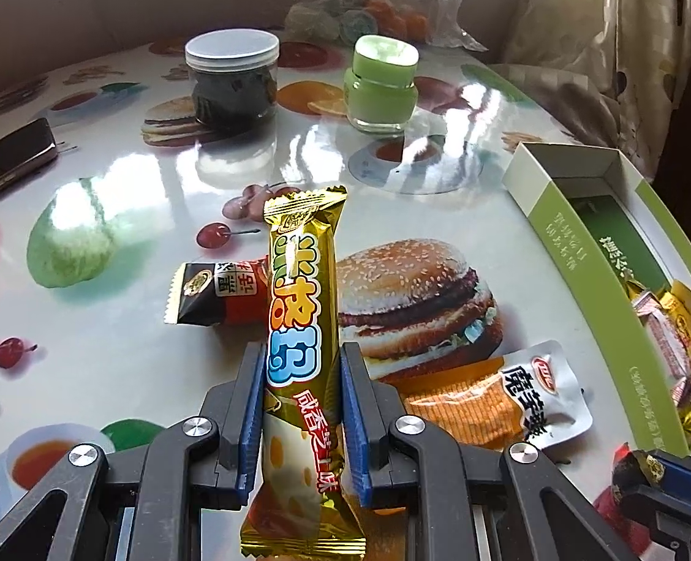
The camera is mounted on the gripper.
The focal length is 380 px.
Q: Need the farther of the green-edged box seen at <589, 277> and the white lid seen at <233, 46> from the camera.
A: the white lid
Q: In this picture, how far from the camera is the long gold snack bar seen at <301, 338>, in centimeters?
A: about 11.1 centimeters
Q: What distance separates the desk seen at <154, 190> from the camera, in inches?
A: about 8.2 inches
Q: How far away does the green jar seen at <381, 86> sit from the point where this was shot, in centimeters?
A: about 24.1 centimeters
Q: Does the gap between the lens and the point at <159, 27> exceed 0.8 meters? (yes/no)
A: no
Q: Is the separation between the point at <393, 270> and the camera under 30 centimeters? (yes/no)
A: yes
